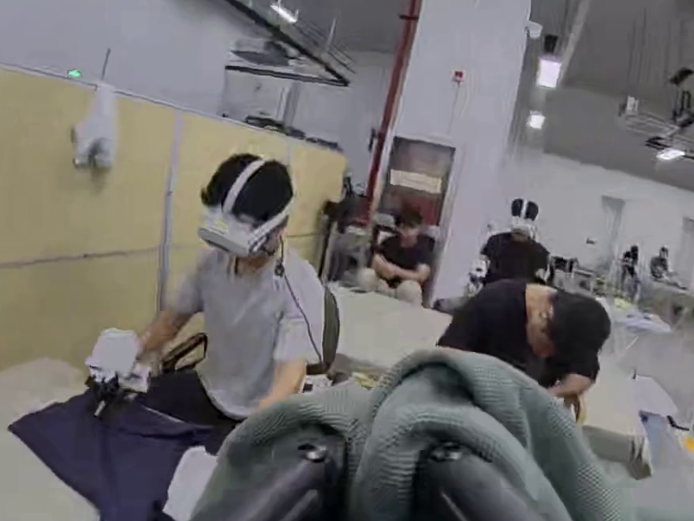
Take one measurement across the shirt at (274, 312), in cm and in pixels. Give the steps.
True size ~ 39.0 cm
Opposite edges: (208, 341), (323, 291)
Size in the image = sqrt((323 - 208)**2 + (341 - 291)**2) = 125 px
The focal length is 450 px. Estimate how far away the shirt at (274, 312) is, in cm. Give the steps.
Distance from the camera = focal length * true size / size in the image = 450 * 39.0 / 125 = 140.4 cm
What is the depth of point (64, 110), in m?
1.328
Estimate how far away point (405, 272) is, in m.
3.367
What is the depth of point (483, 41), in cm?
385.4
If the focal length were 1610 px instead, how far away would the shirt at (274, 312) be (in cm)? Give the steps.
Distance from the camera = focal length * true size / size in the image = 1610 * 39.0 / 125 = 502.3 cm
